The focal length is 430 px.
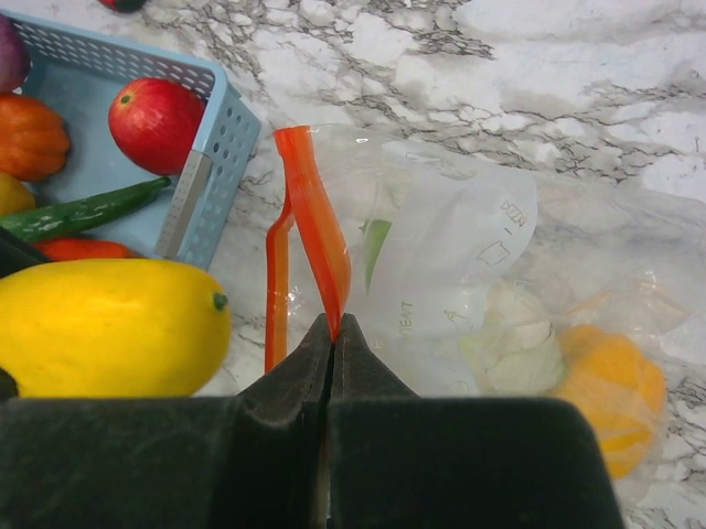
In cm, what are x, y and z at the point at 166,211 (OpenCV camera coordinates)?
(-17.7, -5.2, 40.3)

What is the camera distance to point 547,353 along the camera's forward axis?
0.287 meters

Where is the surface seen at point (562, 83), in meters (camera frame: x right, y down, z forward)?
(0.159, -0.142, 0.331)

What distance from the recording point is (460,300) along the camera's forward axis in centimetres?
30.5

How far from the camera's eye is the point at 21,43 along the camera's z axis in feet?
1.208

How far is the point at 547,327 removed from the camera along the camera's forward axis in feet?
0.972

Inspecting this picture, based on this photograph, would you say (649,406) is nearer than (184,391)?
No

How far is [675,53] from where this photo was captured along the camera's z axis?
314 mm

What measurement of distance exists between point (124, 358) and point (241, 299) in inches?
9.79

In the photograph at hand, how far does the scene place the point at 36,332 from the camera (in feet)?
0.431

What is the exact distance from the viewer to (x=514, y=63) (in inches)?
13.44

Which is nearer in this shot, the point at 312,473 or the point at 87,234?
the point at 312,473

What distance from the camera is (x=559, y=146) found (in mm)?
327

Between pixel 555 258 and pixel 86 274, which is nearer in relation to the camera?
pixel 86 274

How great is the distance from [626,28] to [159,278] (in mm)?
374

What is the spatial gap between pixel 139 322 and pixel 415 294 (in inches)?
8.29

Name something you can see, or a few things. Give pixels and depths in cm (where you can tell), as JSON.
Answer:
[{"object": "red-orange zipper", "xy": [314, 216]}, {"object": "white cauliflower", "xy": [513, 332], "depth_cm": 29.6}, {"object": "red tomato", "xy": [156, 121], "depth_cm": 33.3}]

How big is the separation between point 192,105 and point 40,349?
0.273m
